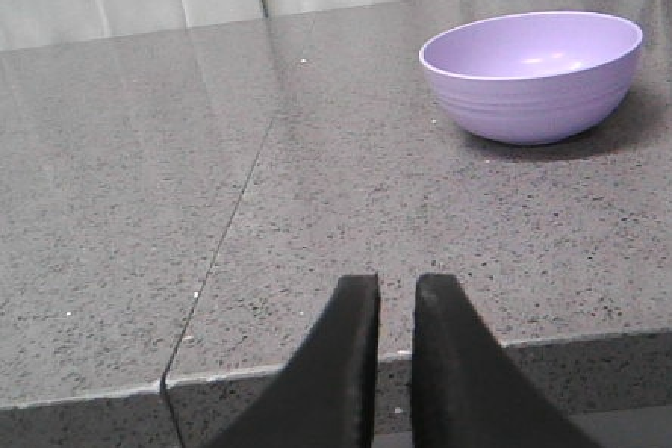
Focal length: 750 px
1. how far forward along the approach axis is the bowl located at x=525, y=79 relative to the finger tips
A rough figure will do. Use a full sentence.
The forward offset of the bowl located at x=525, y=79 from the gripper's fingertips along the approach axis is 11 inches.
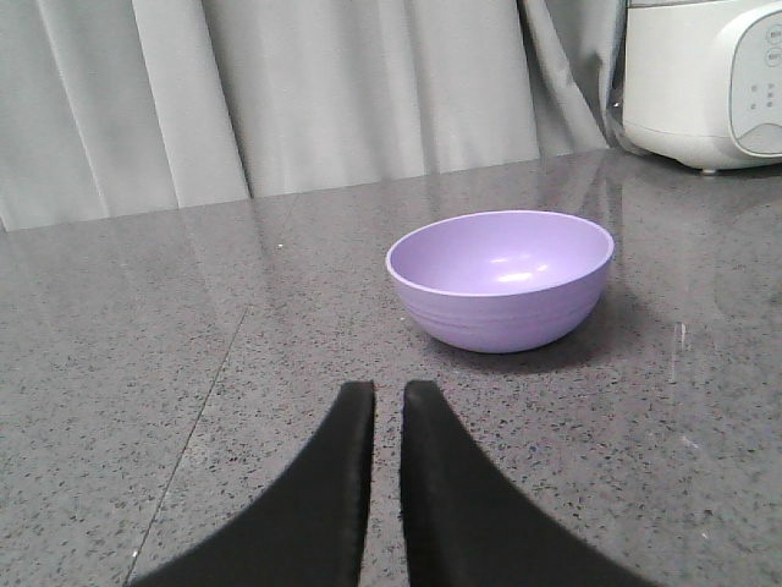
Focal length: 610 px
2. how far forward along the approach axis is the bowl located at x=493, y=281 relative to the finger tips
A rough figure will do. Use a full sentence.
The forward offset of the bowl located at x=493, y=281 from the gripper's fingertips along the approach axis is 11 inches.
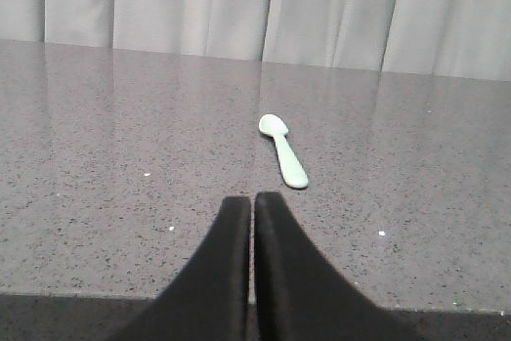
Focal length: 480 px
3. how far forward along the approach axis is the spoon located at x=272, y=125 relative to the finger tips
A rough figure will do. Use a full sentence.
The forward offset of the spoon located at x=272, y=125 from the gripper's fingertips along the approach axis is 15 inches.
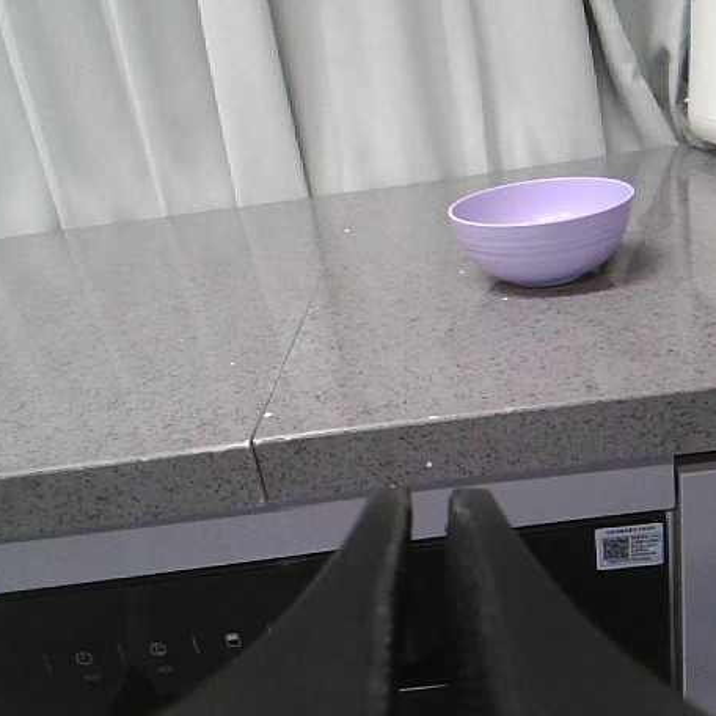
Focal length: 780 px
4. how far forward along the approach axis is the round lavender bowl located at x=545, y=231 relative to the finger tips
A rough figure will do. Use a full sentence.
The forward offset of the round lavender bowl located at x=545, y=231 from the gripper's fingertips along the approach axis is 16 inches.
